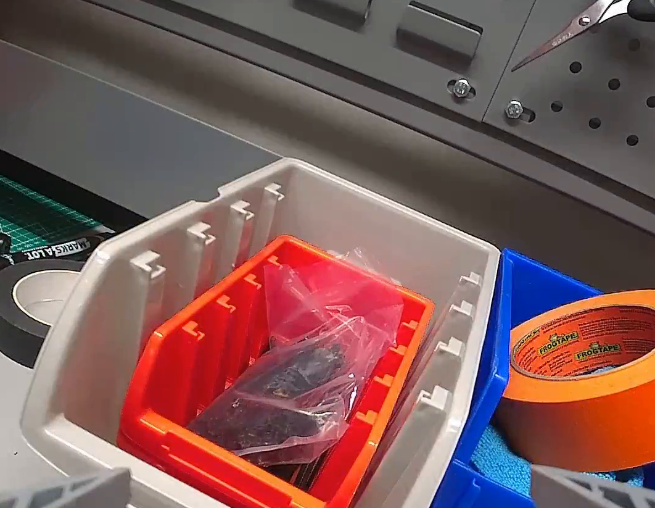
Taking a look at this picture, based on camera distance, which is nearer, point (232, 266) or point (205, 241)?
point (205, 241)

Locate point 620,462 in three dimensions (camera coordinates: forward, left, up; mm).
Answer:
(234, -122, -85)

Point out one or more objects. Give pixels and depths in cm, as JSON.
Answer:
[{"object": "beige ribbed tool box", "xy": [82, 416], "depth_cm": 23.2}]

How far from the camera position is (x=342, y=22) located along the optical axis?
1.296ft

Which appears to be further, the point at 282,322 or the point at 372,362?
the point at 282,322

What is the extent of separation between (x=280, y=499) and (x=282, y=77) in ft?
0.979

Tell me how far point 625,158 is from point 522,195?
68 mm

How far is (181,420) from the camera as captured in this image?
0.267 m

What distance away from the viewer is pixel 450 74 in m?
0.385

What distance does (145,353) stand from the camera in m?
0.235

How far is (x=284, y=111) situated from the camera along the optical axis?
0.431 metres

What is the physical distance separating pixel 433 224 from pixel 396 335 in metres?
0.084

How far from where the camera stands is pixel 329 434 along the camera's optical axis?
24.9 centimetres

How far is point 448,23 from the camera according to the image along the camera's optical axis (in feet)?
1.228

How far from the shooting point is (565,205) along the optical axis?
39.4cm

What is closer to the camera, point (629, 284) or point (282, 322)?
point (282, 322)

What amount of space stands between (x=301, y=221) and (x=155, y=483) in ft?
0.715

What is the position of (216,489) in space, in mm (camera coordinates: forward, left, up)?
(237, 46, -96)
